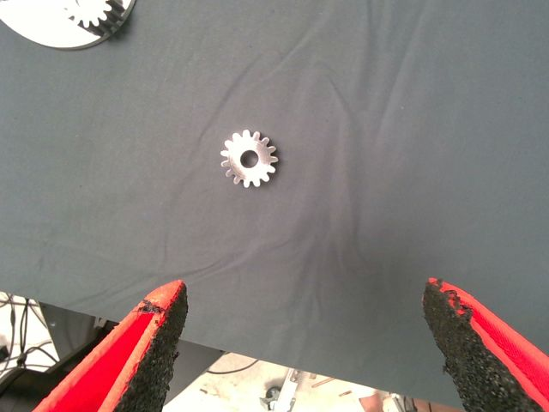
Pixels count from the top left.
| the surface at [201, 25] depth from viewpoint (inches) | 11.9 |
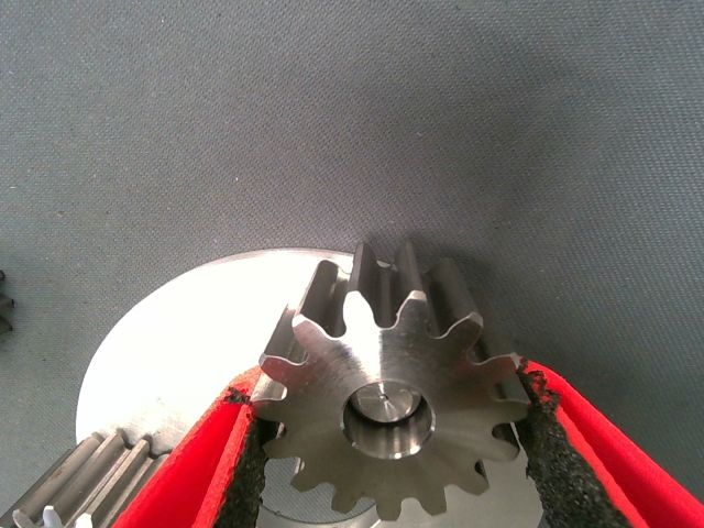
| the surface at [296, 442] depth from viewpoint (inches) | 3.0 |
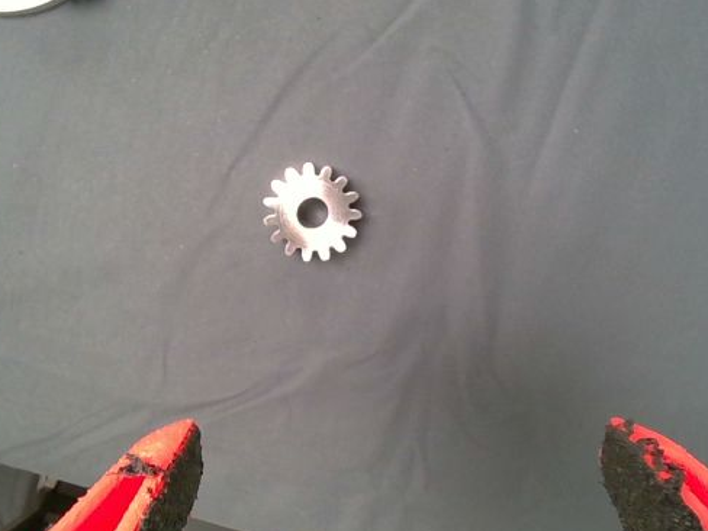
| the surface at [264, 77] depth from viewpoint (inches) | 12.1 |
